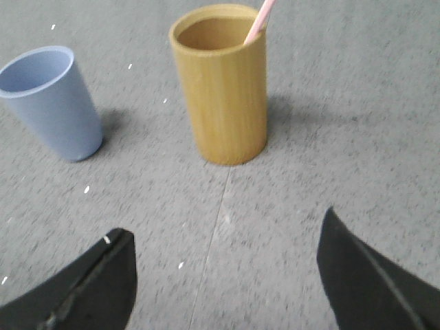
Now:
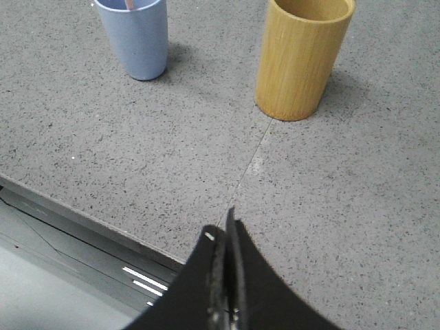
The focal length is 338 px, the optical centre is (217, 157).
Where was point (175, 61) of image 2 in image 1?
[113, 129]
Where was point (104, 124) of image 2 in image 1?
[38, 226]
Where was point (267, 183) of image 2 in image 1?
[241, 246]
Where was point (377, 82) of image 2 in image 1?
[333, 94]
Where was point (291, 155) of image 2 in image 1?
[261, 202]
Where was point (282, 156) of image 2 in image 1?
[251, 206]
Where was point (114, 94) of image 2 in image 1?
[48, 186]
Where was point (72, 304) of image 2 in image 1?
out of view
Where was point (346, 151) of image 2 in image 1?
[321, 180]
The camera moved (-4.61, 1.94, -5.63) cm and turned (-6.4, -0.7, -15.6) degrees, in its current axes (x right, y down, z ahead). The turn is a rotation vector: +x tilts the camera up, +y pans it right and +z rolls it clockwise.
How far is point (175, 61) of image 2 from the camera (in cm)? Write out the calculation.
Match in image 1: (113, 129)
Lens distortion: small
Without the rotation = (113, 129) rotated by (6.4, 0.7, 15.6) degrees = (132, 64)
Disparity in x = 132 - 175 = -43 px
Pixels from centre = 132 - 217 = -85 px
Depth = (focal length · move right - pixels from centre · move ahead) / disparity = (338 · (-4.61) - (-85) · (-5.63)) / (-43) = (-1558.18 - 478.55) / (-43) = -2036.73 / (-43) = 47.4 cm
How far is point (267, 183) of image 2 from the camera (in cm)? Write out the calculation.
Match in image 1: (241, 246)
Lens distortion: small
Without the rotation = (241, 246) rotated by (6.4, 0.7, 15.6) degrees = (225, 211)
Disparity in x = 225 - 267 = -42 px
Pixels from centre = 225 - 217 = 8 px
Depth = (focal length · move right - pixels from centre · move ahead) / disparity = (338 · (-4.61) - 8 · (-5.63)) / (-42) = (-1558.18 - (-45.04)) / (-42) = -1513.14 / (-42) = 36.0 cm
